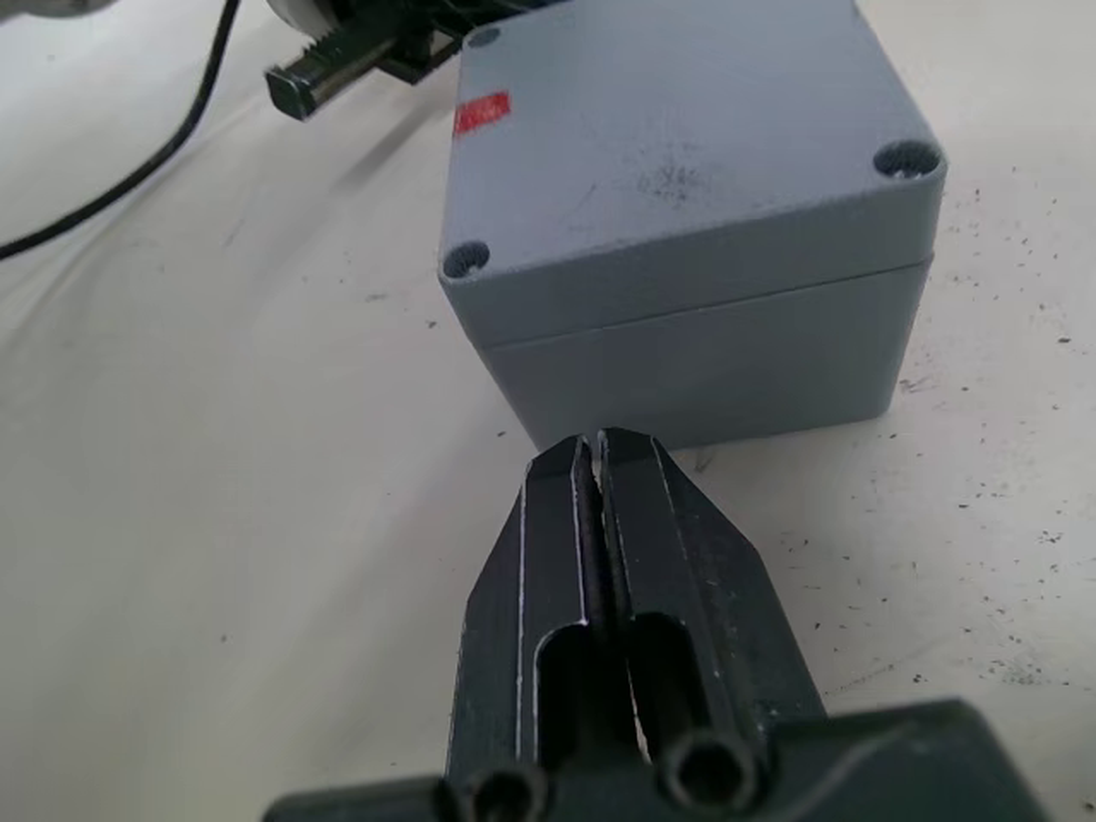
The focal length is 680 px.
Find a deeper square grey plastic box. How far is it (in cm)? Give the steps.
Location: (697, 184)
Opposite edges: (446, 223), (935, 223)
Size in pixels = 935 - 446 = 489 px
Physical size ≈ 6.4 cm
Depth = focal length × physical size / size in pixels = 680 × 6.4 / 489 = 8.9 cm
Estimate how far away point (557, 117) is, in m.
0.10
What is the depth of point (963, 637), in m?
0.10
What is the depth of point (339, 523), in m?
0.14
